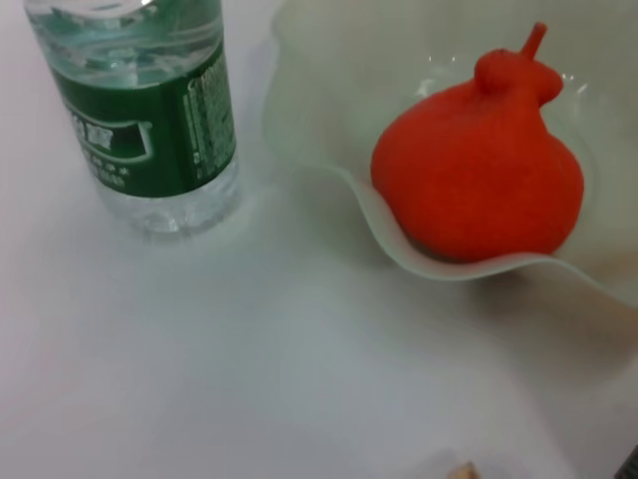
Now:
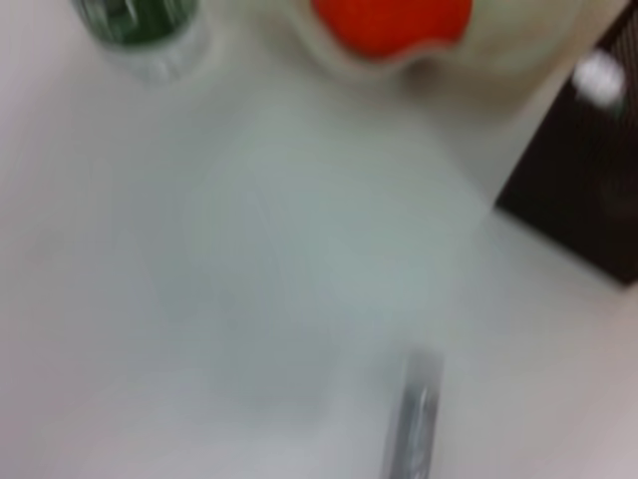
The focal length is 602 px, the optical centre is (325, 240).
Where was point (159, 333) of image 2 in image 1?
out of view
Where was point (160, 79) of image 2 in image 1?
[166, 234]
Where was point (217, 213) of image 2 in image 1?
[196, 432]
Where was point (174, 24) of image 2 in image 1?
[200, 171]
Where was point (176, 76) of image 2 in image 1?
[188, 234]
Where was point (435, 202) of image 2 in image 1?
[517, 475]
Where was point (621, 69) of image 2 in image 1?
out of view
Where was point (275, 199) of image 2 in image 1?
[284, 425]
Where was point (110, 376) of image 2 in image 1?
out of view
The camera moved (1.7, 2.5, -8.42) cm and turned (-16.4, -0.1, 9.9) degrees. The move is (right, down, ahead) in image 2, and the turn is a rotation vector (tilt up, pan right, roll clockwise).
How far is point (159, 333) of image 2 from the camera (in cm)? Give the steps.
Same point in image 1: out of view, so can't triangulate
Estimated depth ≈ 27.9 cm
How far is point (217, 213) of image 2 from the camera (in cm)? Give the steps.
Same point in image 1: (196, 432)
Lens distortion: small
Corrected for the turn = (196, 432) rotated by (16.4, 0.1, -9.9) degrees = (222, 272)
Shift in y = 272 − 213 = 59 px
Pixels from centre = 272 − 240 = 32 px
Depth = (focal length × move down − pixels from centre × move ahead) ÷ shift = (602 × 2.5 − 32 × (-8.42)) ÷ 59 = (1505 − (-269.44)) ÷ 59 = 1774.44 ÷ 59 = 30.1 cm
